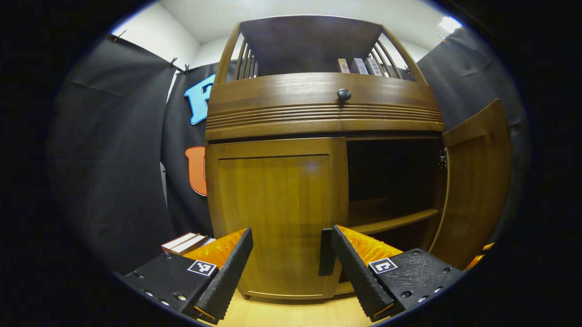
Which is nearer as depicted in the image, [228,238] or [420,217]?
[228,238]

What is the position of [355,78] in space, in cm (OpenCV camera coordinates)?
(12.9, -19.3, 25.6)

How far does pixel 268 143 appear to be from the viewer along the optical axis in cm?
26.2

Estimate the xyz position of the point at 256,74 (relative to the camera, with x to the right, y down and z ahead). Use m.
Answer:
(-0.160, -0.453, 0.598)

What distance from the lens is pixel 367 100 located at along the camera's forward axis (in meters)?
0.252

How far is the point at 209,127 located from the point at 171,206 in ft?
2.403

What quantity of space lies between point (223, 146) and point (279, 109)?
123mm

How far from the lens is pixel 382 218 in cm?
29.4

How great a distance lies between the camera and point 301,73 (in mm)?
265

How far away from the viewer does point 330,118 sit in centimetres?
25.5

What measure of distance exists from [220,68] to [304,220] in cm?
42.4

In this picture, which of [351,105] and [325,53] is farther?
[325,53]

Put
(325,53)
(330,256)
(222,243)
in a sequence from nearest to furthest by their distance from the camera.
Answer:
(222,243) < (330,256) < (325,53)

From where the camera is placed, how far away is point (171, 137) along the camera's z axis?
66.0cm

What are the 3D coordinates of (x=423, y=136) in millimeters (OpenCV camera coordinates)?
(278, -64, 242)

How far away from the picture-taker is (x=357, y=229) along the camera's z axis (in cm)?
26.3

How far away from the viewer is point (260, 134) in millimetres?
260

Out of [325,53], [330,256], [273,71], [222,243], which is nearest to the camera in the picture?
[222,243]

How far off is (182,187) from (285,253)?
2.198ft

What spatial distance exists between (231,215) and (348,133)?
0.271 metres

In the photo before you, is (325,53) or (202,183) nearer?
(325,53)

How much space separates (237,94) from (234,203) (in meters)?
0.236

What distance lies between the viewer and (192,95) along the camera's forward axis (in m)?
0.701
